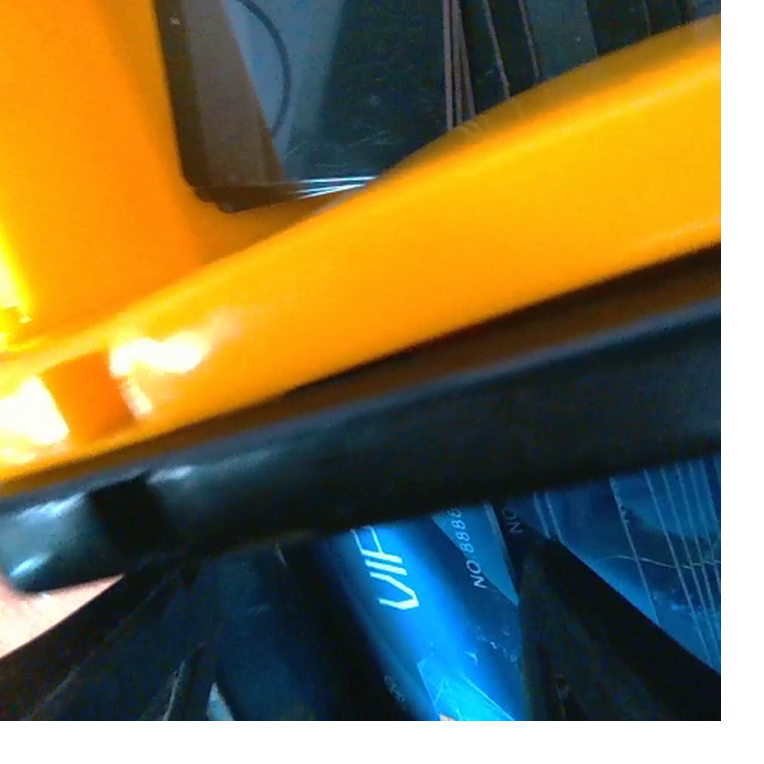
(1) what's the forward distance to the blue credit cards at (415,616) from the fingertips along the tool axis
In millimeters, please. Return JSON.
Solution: {"answer_mm": 11}
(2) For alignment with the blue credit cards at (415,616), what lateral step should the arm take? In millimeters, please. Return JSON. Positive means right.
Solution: {"right_mm": 8}
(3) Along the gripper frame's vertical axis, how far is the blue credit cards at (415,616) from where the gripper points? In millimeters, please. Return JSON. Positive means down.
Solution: {"down_mm": 27}
